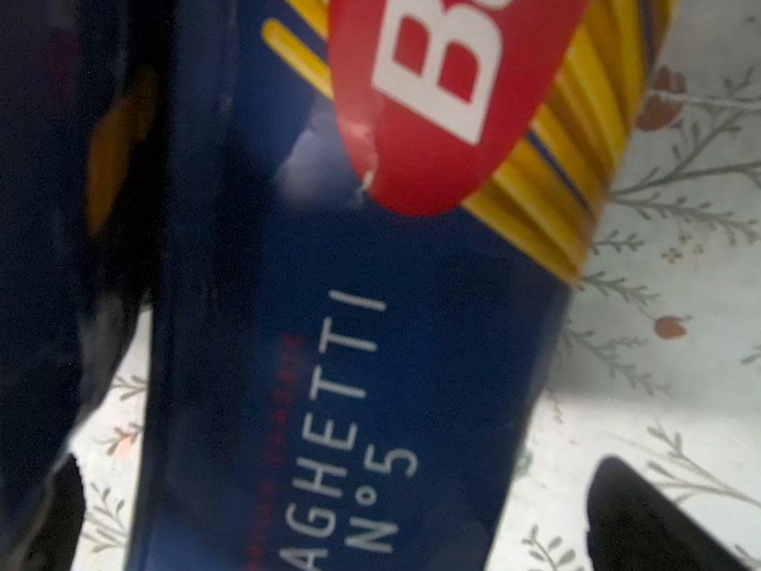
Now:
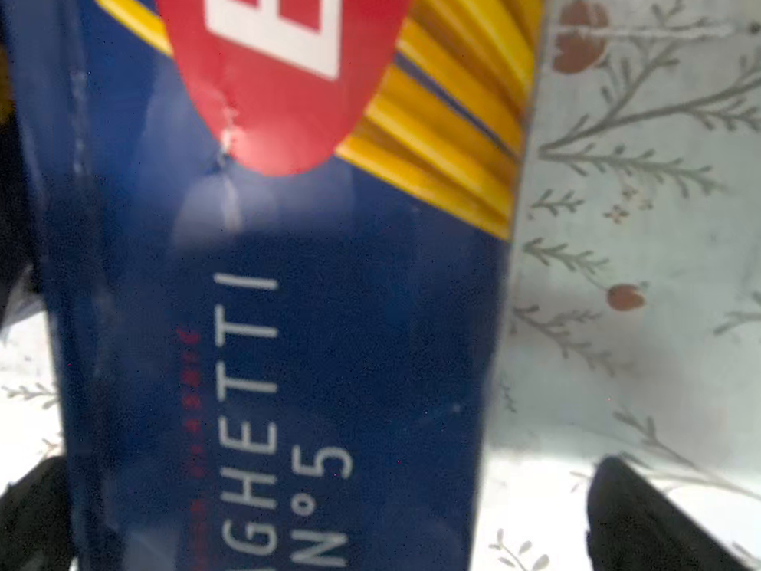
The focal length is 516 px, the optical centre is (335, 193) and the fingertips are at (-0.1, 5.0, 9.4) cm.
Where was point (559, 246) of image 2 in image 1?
[618, 280]
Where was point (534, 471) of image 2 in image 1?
[572, 475]
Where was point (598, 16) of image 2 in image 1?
[677, 84]
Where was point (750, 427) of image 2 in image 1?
out of view
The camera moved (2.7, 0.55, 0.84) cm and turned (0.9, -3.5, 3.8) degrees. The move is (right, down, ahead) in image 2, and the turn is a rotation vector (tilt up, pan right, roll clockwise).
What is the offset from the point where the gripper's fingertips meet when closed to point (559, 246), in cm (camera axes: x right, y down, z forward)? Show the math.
Same point in image 1: (618, 280)
Lens distortion: small
Without the rotation = (618, 280) rotated by (-0.9, 3.5, -3.8) degrees = (667, 271)
Shift in x = 667 − 559 = 108 px
Pixels from centre = 667 − 335 = 332 px
Depth = (focal length × move right − pixels from centre × move ahead) ÷ shift = (516 × 2.7 − 332 × 0.84) ÷ 108 = (1393.2 − 278.88) ÷ 108 = 1114.32 ÷ 108 = 10.3 cm
Right of the camera = (x − centre x) × depth ÷ focal length = (559 − 335) × 10.3 ÷ 516 = 4.5 cm
Down from the camera = (y − centre y) × depth ÷ focal length = (246 − 193) × 10.3 ÷ 516 = 1.1 cm
Offset = (right, down, depth) − fingertips = (4.5, 1.1, 10.3) − (-0.1, 5.0, 9.4) = (4.6, -3.9, 0.9) cm
Between the fingers? no
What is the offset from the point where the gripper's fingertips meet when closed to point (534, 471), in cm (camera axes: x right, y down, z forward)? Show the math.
Same point in image 1: (572, 475)
Lens distortion: small
Without the rotation = (572, 475) rotated by (-0.9, 3.5, -3.8) degrees = (633, 477)
Shift in x = 633 − 534 = 99 px
Pixels from centre = 633 − 335 = 298 px
Depth = (focal length × move right − pixels from centre × move ahead) ÷ shift = (516 × 2.7 − 298 × 0.84) ÷ 99 = (1393.2 − 250.32) ÷ 99 = 1142.88 ÷ 99 = 11.5 cm
Right of the camera ≈ 4.5 cm
Down from the camera ≈ 5.8 cm
Offset = (right, down, depth) − fingertips = (4.5, 5.8, 11.5) − (-0.1, 5.0, 9.4) = (4.6, 0.8, 2.1) cm
Between the fingers? maybe
